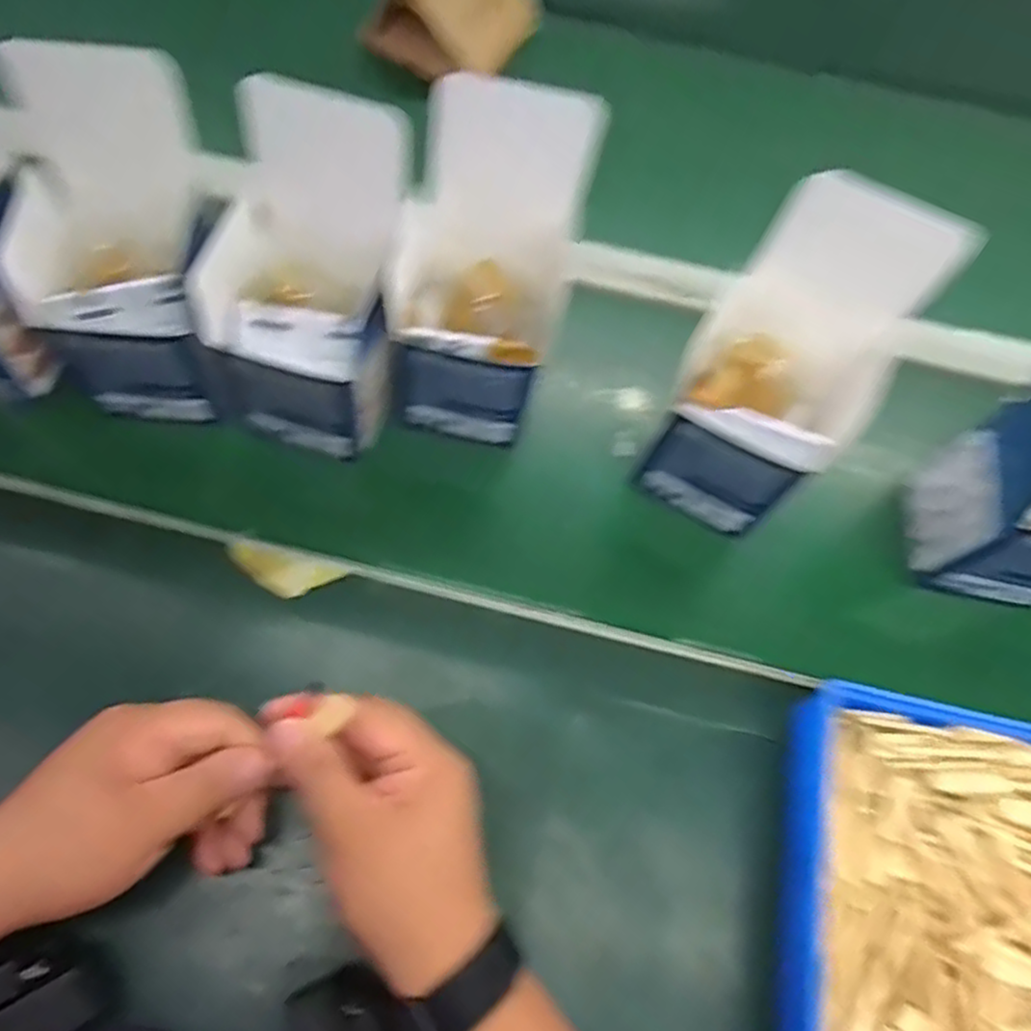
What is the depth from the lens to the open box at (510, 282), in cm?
41.1
